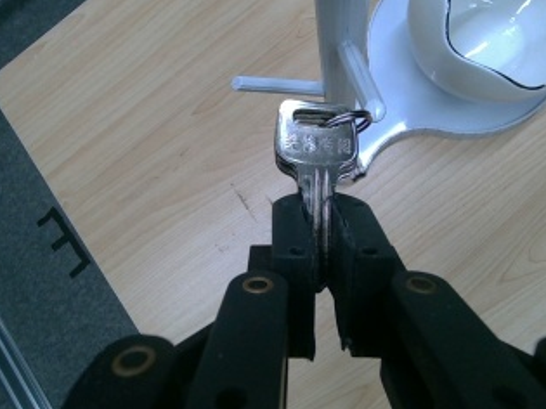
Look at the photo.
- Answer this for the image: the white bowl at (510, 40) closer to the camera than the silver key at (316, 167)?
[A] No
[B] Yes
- [A] No
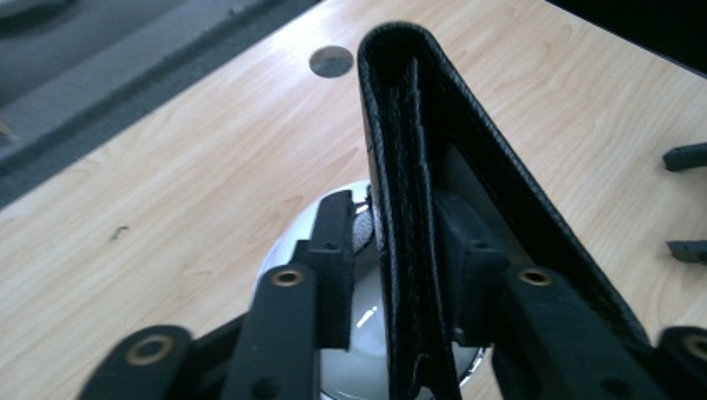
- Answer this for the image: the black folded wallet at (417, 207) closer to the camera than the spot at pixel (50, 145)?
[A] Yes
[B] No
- [A] Yes
